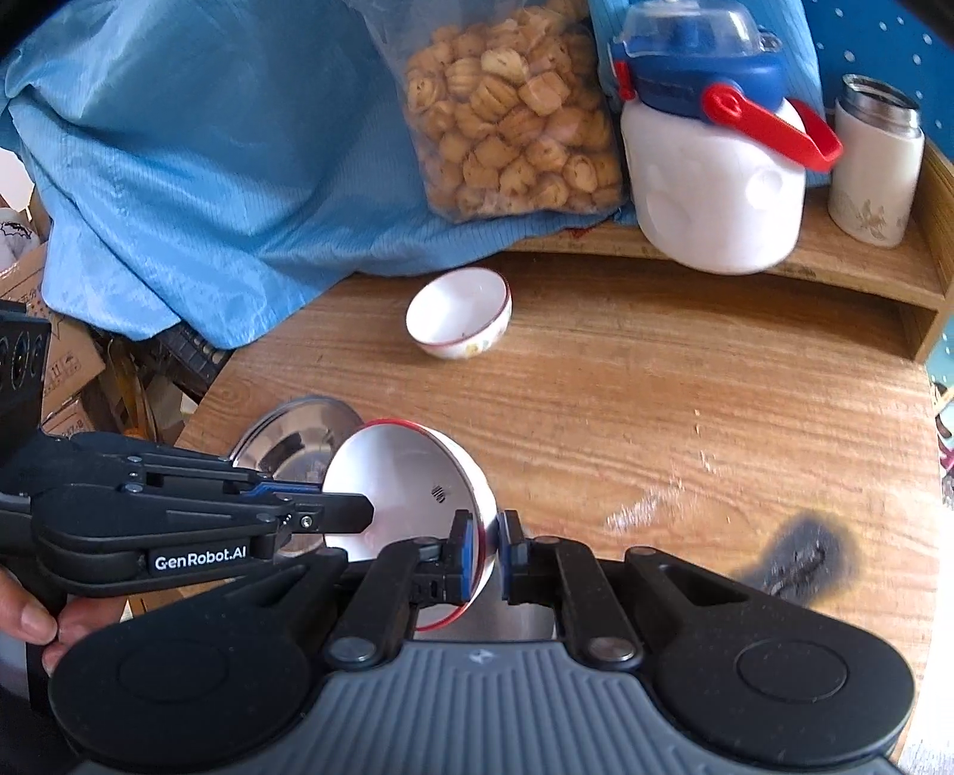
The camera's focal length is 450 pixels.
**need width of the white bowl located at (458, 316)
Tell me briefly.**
About 0.08 metres across.

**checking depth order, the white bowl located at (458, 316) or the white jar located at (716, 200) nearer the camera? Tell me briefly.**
Going with the white jar.

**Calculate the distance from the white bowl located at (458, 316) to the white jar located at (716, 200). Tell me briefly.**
Estimated: 0.23 metres.

